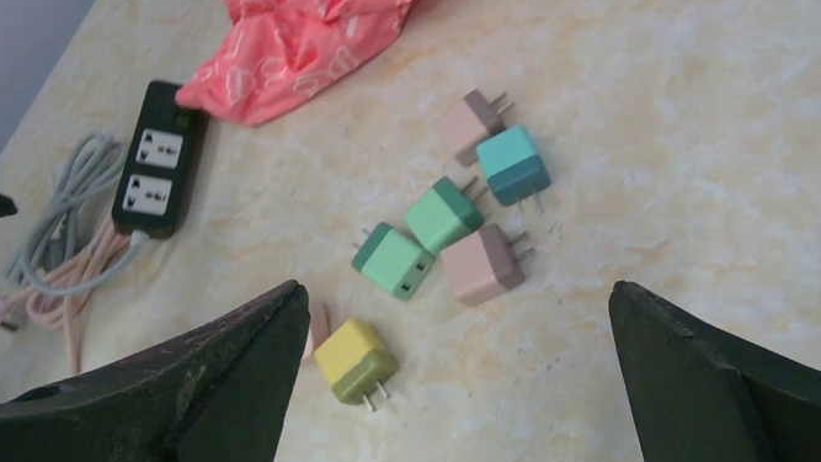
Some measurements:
Question: Say the robot moves its gripper 6 in forward in the direction it's pointing. Would the fingertips end up past where they'd be level with the black power strip at <152, 201>?
Answer: No.

Question: From the camera's view, compared with the yellow plug at <355, 357>, is the black power strip at <152, 201> right or left?
Answer: Left.

Question: For moving the black power strip at <152, 201> to the yellow plug at <355, 357>, state the direction in the image: up or down.
Answer: Down.

